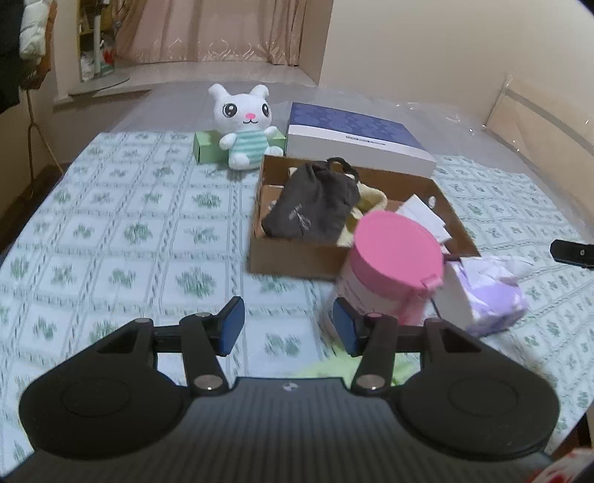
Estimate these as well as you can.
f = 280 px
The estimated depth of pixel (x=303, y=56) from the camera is 1.562 meters.
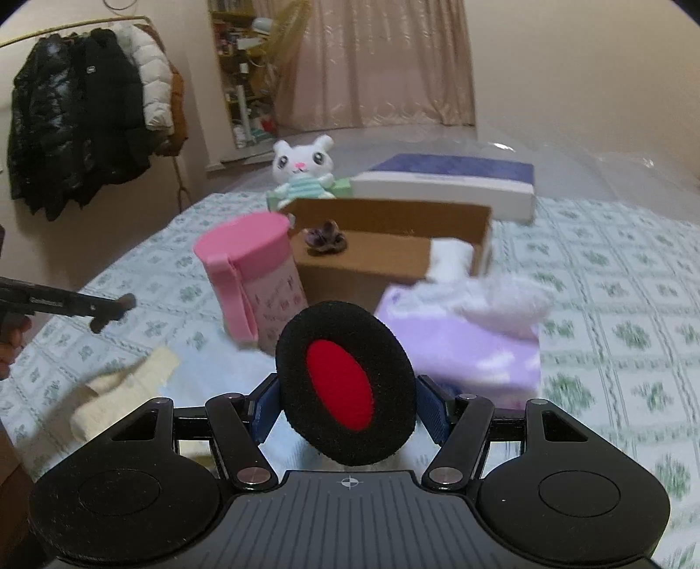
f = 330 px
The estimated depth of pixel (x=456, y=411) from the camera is 0.100 meters.
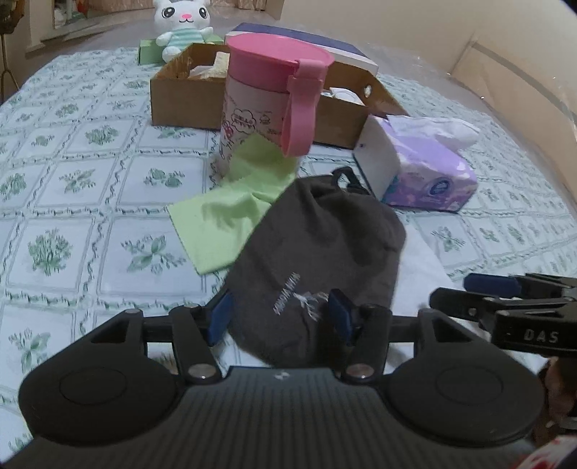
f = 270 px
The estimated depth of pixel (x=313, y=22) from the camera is 1.097 meters.
